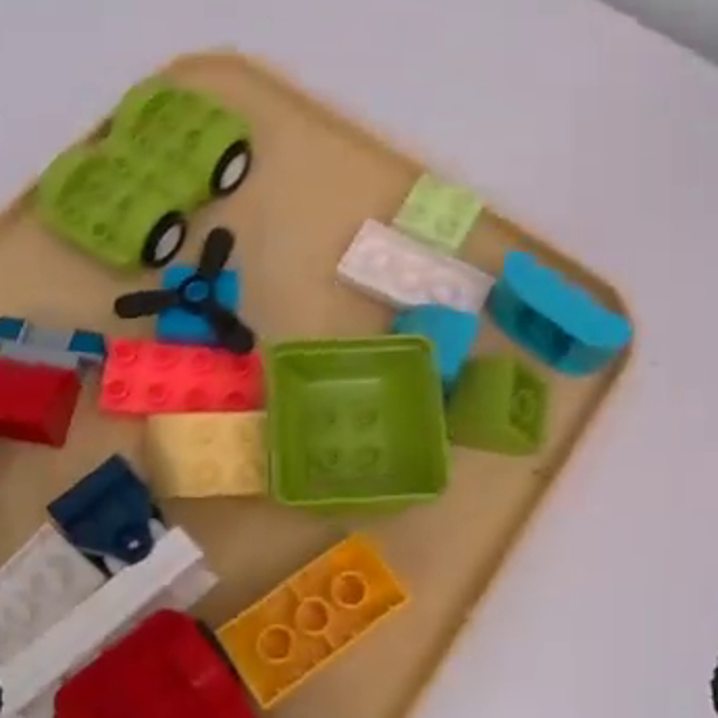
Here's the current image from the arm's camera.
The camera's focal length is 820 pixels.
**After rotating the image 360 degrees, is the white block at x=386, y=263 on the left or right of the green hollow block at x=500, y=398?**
Left

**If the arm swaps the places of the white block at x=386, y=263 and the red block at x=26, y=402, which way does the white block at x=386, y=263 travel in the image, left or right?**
Left

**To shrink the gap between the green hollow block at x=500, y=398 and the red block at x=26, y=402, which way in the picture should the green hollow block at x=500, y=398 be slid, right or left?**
Left

